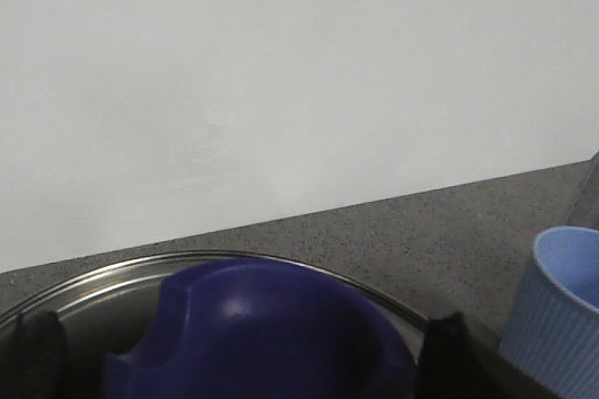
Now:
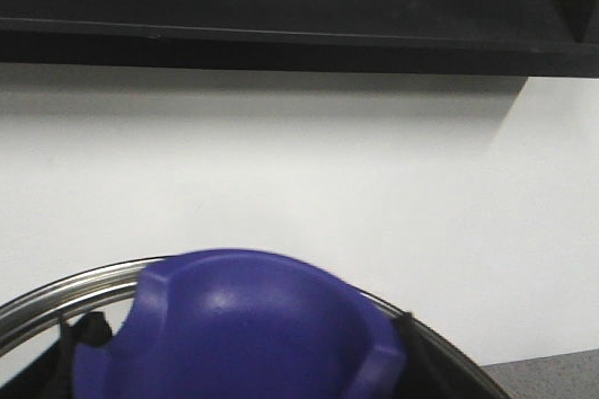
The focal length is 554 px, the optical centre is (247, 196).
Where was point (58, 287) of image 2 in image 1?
moved
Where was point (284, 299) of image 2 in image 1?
moved
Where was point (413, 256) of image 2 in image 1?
[259, 75]
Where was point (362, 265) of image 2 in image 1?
[194, 87]
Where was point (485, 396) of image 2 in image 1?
on the gripper
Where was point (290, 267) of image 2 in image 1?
moved
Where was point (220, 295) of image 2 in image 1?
moved
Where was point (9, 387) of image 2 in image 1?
on the gripper
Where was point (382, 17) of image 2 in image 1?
out of view
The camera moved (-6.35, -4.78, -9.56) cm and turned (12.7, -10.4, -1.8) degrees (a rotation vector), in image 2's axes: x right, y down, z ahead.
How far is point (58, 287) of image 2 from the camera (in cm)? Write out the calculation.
Same point in image 1: it moved, so can't triangulate
Estimated depth ≈ 16.4 cm
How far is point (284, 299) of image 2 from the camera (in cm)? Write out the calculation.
Same point in image 1: it moved, so can't triangulate
Estimated depth ≈ 11.9 cm
